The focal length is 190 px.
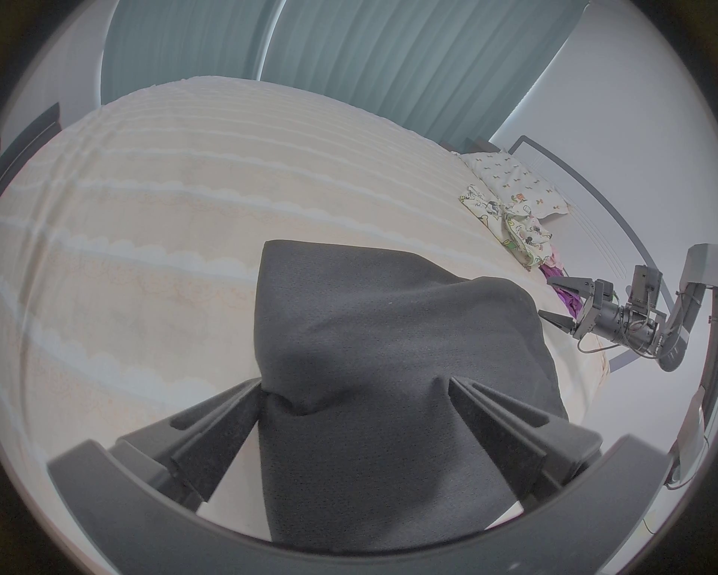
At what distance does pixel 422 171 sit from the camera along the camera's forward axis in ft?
1.361

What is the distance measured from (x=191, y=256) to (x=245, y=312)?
0.186 feet

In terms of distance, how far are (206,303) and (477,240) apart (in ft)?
1.239

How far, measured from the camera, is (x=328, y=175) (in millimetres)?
219

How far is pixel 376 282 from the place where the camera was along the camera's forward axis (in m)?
0.139

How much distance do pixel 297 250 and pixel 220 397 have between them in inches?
4.00

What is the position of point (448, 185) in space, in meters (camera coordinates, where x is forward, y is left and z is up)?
(0.445, -0.241, 0.269)

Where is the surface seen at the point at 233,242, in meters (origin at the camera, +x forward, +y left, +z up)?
(0.121, 0.087, 0.032)

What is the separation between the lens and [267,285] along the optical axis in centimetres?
11.2

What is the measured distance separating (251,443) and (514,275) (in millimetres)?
434

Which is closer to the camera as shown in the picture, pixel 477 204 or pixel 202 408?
pixel 202 408

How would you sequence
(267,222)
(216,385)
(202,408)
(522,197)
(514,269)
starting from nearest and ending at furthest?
(202,408), (216,385), (267,222), (514,269), (522,197)

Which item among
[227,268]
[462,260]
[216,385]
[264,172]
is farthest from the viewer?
[462,260]

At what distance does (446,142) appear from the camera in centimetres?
127.1

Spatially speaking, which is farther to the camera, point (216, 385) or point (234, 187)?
point (234, 187)

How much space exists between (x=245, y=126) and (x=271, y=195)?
21.2 centimetres

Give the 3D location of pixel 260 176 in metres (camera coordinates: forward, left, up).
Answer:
(0.171, 0.099, 0.115)

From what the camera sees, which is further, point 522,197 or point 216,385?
point 522,197

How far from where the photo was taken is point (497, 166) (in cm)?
89.4

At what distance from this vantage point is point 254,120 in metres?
0.253

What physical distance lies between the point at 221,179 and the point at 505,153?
163.6 cm

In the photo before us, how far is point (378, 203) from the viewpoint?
8.92 inches

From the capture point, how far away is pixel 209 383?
7.4 cm
